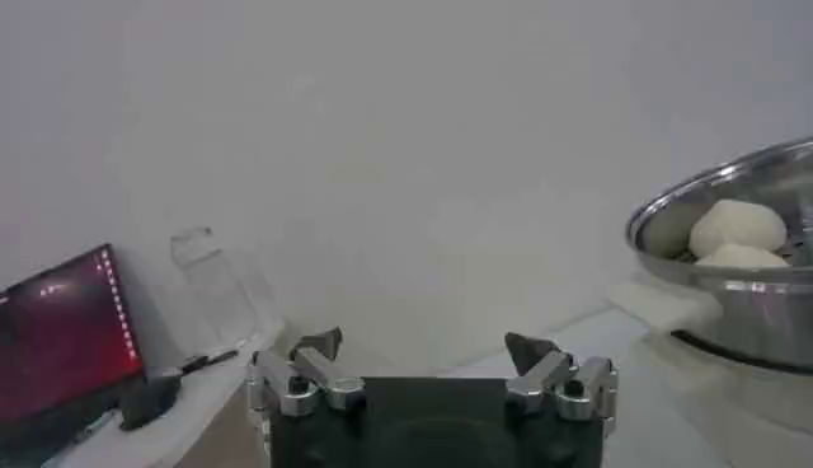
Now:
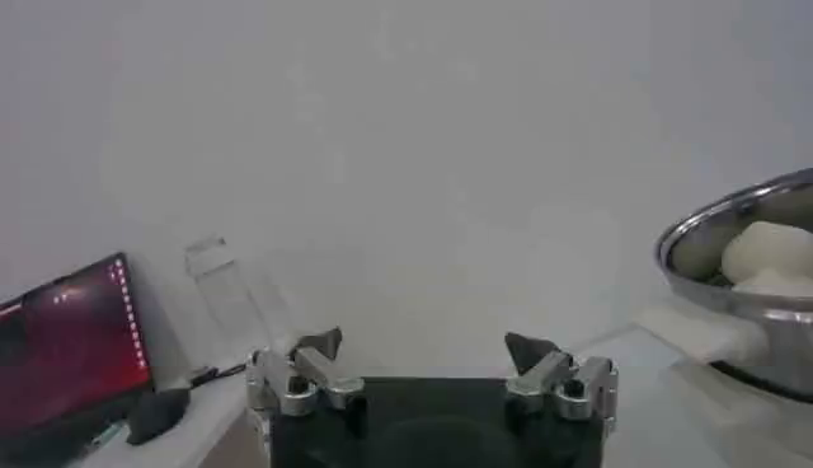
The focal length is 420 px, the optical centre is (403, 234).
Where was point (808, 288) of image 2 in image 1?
[762, 260]
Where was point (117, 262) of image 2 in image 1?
[103, 254]
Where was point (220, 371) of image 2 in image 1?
[210, 358]
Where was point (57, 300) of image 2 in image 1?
[44, 294]
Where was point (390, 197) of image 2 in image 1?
[374, 184]
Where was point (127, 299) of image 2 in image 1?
[115, 290]
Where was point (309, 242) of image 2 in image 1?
[295, 229]
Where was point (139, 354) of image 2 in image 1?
[128, 343]
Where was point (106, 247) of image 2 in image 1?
[91, 239]
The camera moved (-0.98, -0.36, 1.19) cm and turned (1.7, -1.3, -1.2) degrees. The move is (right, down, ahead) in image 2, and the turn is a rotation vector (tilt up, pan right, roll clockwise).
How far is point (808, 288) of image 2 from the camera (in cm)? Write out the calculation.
In image 1: (762, 260)
Lens distortion: small
Corrected for the turn = (762, 260) rotated by (-1.7, 1.3, 1.2) degrees = (779, 281)
Shift in x = 779 - 808 = -29 px
Pixels from centre = 779 - 403 = 376 px
Depth = (focal length × move right - pixels from centre × move ahead) / shift = (420 × (-0.98) - 376 × 1.19) / (-29) = (-411.6 - 447.44) / (-29) = -859.04 / (-29) = 29.6 cm
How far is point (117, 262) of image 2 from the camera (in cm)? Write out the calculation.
In image 1: (103, 254)
Lens distortion: small
Corrected for the turn = (103, 254) rotated by (-1.7, 1.3, 1.2) degrees = (116, 260)
Shift in y = 260 - 262 = -2 px, too small to triangulate
Depth ≈ 75.1 cm
